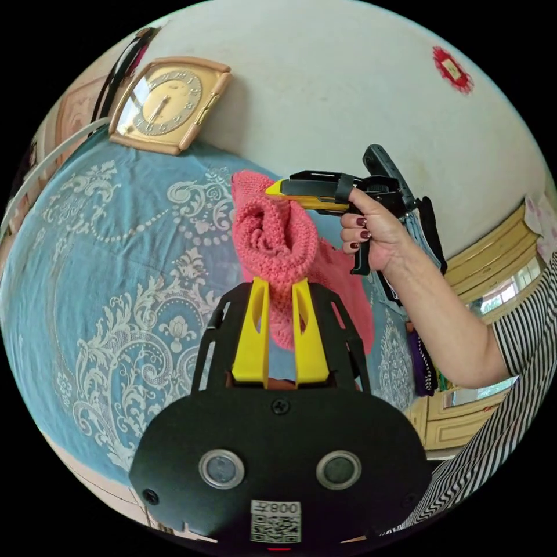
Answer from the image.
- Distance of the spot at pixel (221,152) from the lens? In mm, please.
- The depth is 531 millimetres.
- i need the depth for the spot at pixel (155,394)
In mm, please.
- Close to 187 millimetres.
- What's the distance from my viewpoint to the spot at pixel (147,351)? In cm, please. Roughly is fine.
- About 21 centimetres.
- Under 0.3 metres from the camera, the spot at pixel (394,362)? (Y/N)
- N
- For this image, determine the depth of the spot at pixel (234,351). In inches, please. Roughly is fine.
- Around 3 inches.
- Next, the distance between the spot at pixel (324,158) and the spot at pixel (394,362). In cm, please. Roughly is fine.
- Approximately 98 centimetres.
